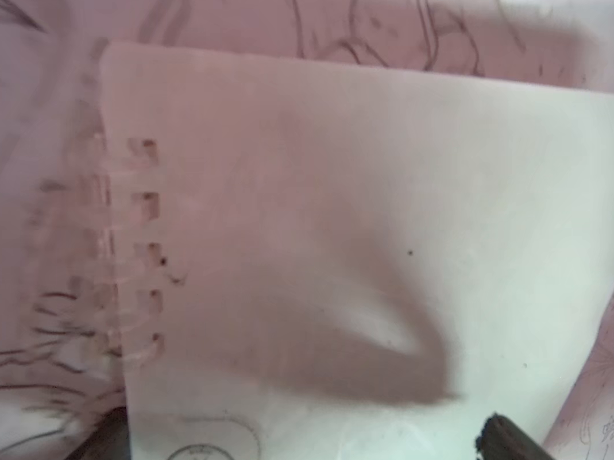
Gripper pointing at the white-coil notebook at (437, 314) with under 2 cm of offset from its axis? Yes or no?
No

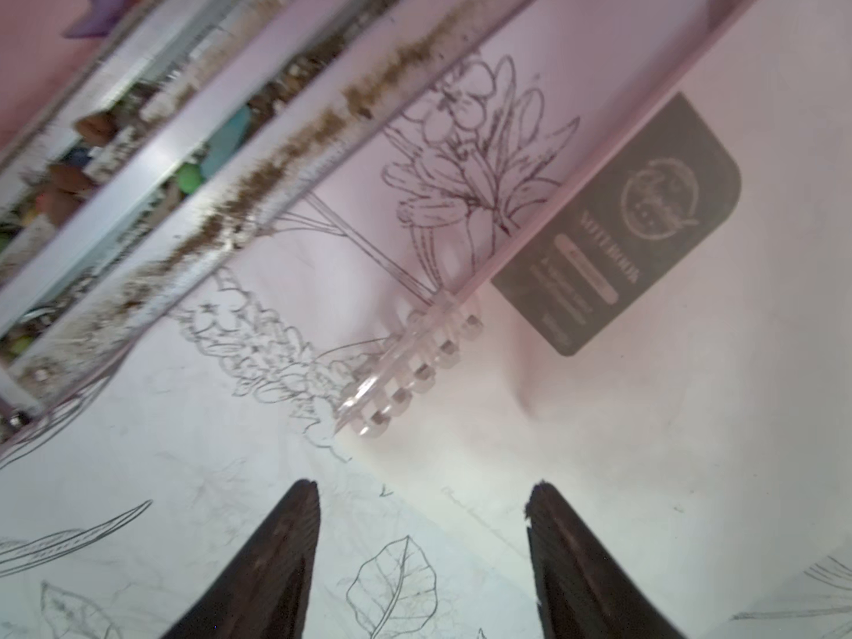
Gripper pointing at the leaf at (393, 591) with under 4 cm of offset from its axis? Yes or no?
No

